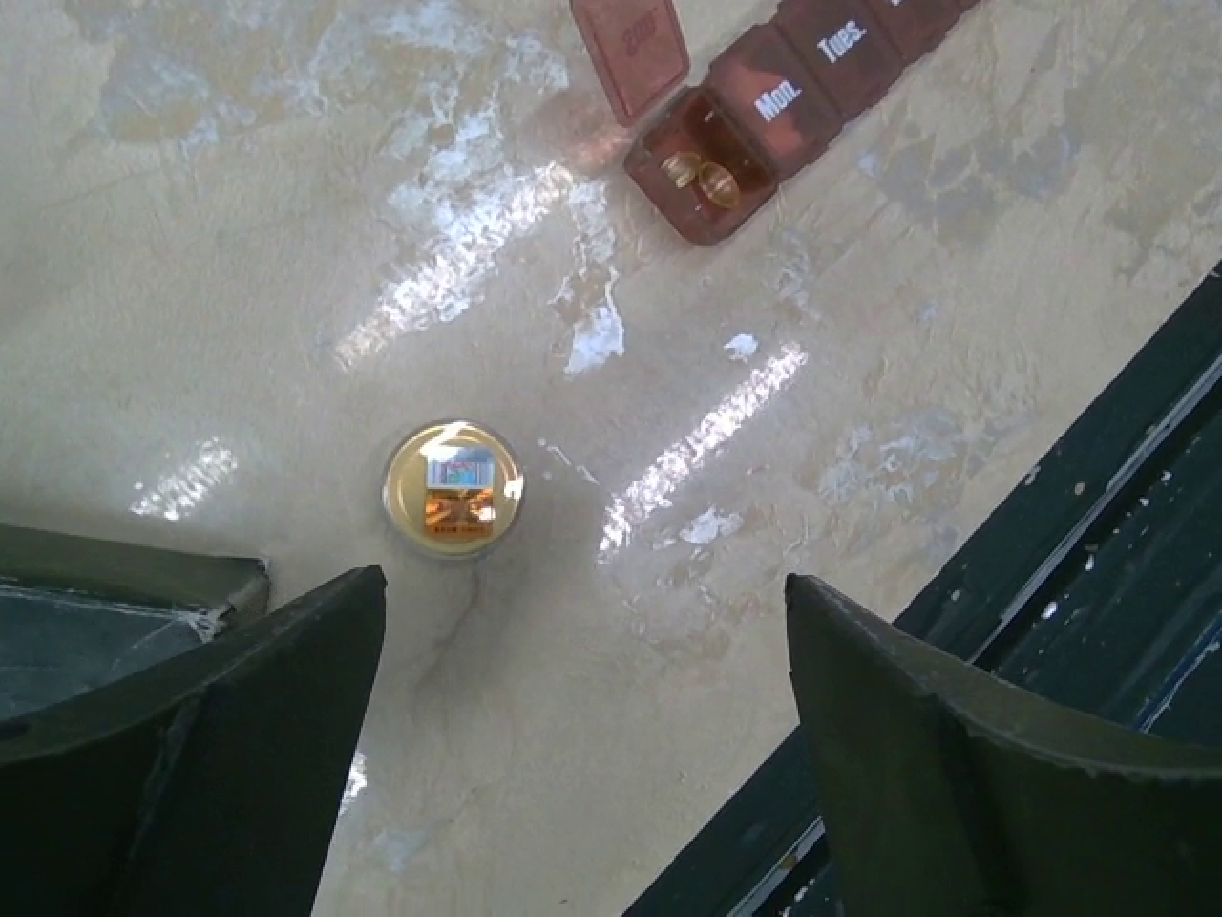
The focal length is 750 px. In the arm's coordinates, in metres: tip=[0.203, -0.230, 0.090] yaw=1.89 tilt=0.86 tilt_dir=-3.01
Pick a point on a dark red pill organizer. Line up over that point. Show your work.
Dark red pill organizer: at (778, 94)
Going straight down, the gripper lands at: (535, 545)
Error right in the image ≈ 0.067 m
Error up in the image ≈ 0.132 m
Image right, in the arm's axes = (cos(yaw), sin(yaw)) = (cos(1.89), sin(1.89)) = (-0.314, 0.949)
Image up, in the arm's axes = (-sin(yaw), cos(yaw)) = (-0.949, -0.314)
Move = error right × image right + error up × image up = 0.067 × (-0.314, 0.949) + 0.132 × (-0.949, -0.314) = (-0.146, 0.022) m
Goal = tip + move = (0.203, -0.230) + (-0.146, 0.022) = (0.057, -0.208) m
Distance to move = √((-0.146)² + 0.022²) = 0.148 m
Already lined up (within 0.02 m)? 0.148 ≥ 0.02, so no
